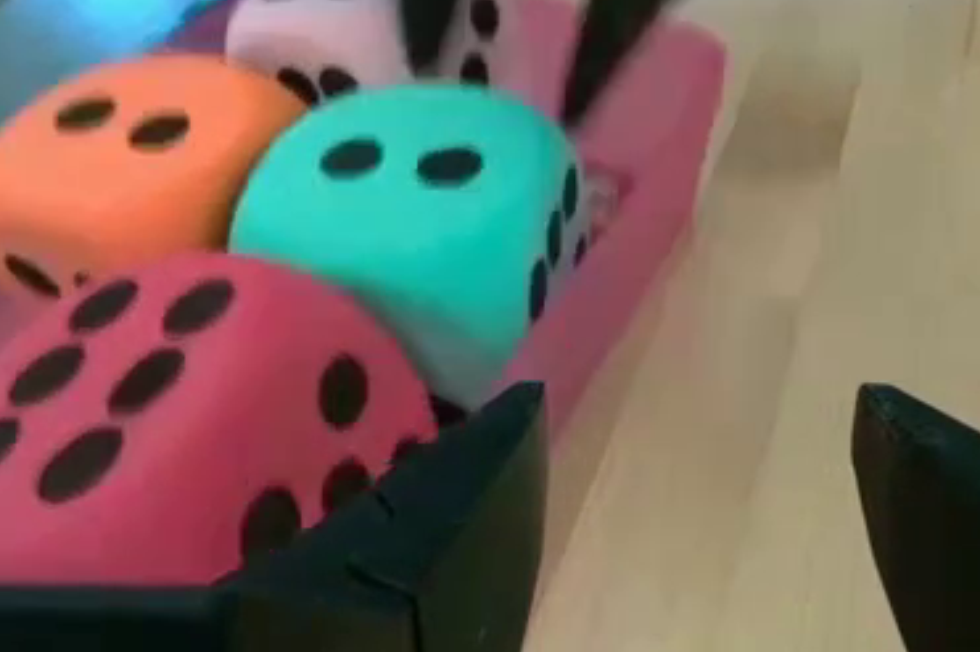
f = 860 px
Which vertical edge of the picture, left or right, is nearest to the orange die at (112, 170)?
Left

If the orange die at (112, 170) must leave the photo by the nearest side, which way does it travel, left or right?
Left

Sweeping right in the camera image, does the gripper travel toward or away from the pink die at (199, 399)?
Away from

